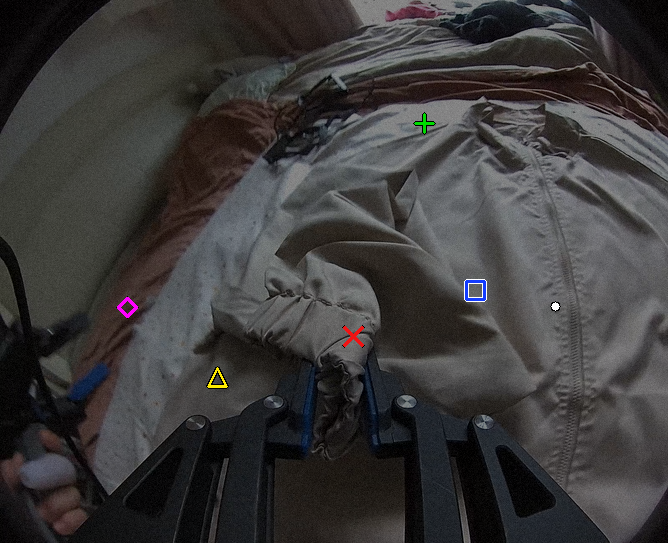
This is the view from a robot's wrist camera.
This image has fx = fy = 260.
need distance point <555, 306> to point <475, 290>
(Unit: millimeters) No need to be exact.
71 millimetres
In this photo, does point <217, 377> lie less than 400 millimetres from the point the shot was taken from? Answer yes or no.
yes
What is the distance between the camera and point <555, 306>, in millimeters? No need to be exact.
144 millimetres
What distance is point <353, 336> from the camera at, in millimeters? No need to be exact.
108 millimetres
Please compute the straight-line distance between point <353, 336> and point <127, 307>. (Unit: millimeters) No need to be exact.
564 millimetres
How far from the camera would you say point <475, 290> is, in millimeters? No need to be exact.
183 millimetres
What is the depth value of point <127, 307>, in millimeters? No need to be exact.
423 millimetres
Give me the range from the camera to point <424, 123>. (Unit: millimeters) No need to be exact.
357 millimetres
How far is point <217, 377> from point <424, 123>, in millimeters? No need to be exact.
471 millimetres
